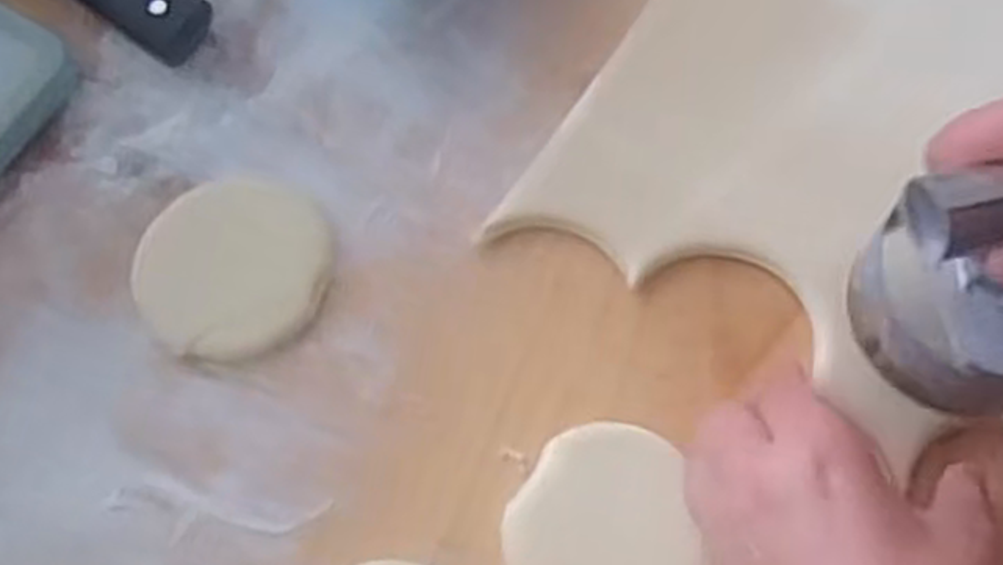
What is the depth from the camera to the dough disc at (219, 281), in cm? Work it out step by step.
Edge pixels: (130, 267), (333, 267)
Physical span across the line of sight ≈ 7.7 cm
Apparent span = 333 − 130 = 203 px
Focal length ≈ 1210 px
Distance from the camera = focal length × physical span ÷ apparent span = 1210 × 7.7 ÷ 203 = 45.9 cm
